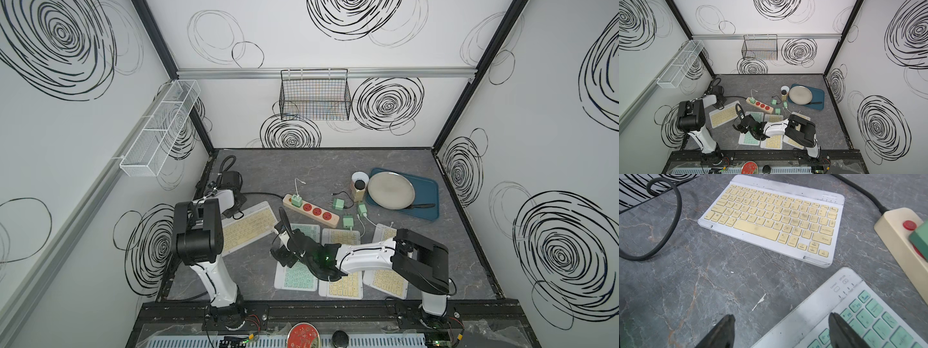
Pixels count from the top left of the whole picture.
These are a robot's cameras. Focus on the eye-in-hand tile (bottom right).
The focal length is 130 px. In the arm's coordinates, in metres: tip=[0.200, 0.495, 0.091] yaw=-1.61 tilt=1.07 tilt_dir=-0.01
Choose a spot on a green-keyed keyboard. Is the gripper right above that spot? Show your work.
Green-keyed keyboard: at (863, 324)
Going straight down, the gripper lands at: (784, 329)
Error right in the picture ~ 0.090 m
Error up in the picture ~ 0.006 m
Picture right, in the arm's axes = (cos(yaw), sin(yaw)) = (cos(-1.61), sin(-1.61)) = (-0.039, -0.999)
Picture up, in the arm's axes = (-sin(yaw), cos(yaw)) = (0.999, -0.039)
Move = error right * picture right + error up * picture up = 0.090 * (-0.039, -0.999) + 0.006 * (0.999, -0.039) = (0.002, -0.090) m
Goal = tip + move = (0.200, 0.495) + (0.002, -0.090) = (0.202, 0.405) m
Length of the move = sqrt(0.002**2 + (-0.090)**2) = 0.090 m
Lined up (within 0.02 m)? 0.090 >= 0.02, so no
